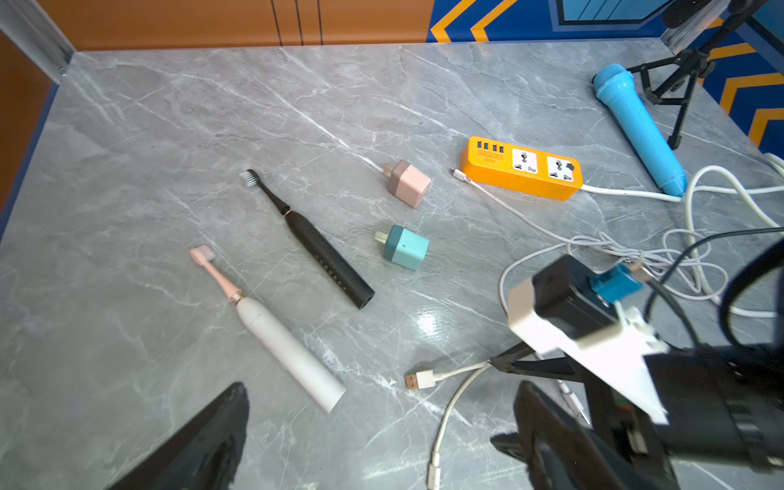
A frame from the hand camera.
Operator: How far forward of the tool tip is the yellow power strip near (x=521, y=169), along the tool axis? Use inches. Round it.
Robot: 12 inches
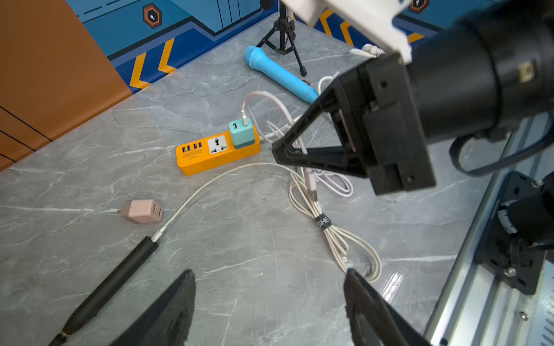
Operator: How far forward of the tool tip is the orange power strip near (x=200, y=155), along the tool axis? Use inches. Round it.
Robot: 11 inches
